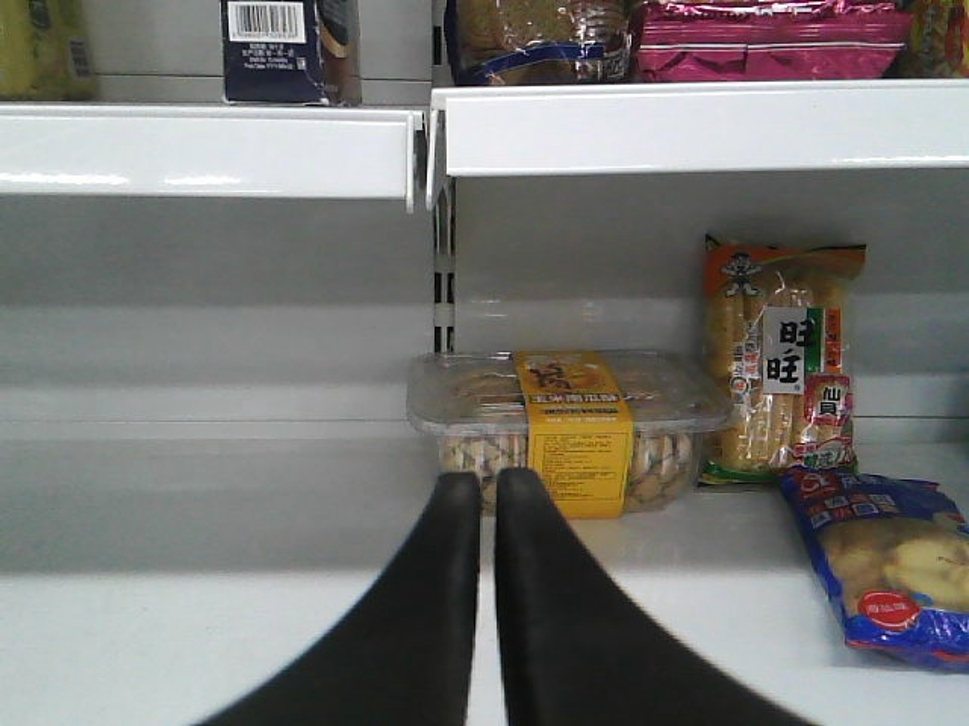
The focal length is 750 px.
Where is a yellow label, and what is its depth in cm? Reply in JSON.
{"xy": [573, 433], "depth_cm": 51.9}
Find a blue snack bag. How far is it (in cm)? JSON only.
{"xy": [884, 560], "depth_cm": 45.6}
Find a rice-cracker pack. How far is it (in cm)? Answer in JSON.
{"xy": [778, 363], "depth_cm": 60.2}
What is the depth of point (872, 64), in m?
0.35
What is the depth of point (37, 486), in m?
0.61
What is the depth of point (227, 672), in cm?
41.9
